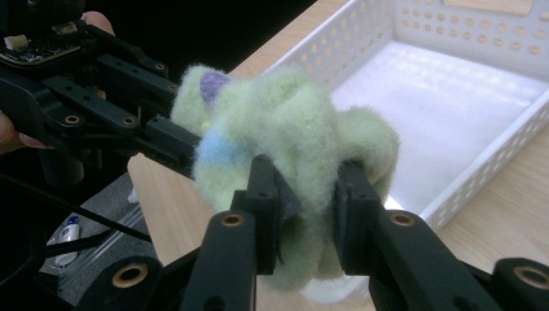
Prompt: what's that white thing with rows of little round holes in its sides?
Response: it's a plastic basket.

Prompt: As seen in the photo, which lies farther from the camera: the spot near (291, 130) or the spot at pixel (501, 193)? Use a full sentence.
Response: Between the spot at pixel (501, 193) and the spot near (291, 130), the one that lies farther from the camera is the spot at pixel (501, 193).

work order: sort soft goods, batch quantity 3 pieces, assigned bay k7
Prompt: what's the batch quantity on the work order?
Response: the batch quantity is 3 pieces.

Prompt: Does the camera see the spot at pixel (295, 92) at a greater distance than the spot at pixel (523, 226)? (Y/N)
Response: N

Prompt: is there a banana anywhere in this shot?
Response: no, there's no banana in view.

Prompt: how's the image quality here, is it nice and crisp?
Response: not really, it's a bit soft and grainy, though you can still make things out.

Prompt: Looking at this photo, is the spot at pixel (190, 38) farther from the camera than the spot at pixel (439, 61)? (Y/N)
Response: Y

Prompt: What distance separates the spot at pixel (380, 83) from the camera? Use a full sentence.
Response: The spot at pixel (380, 83) lies at roughly 33.4 centimetres from the camera.

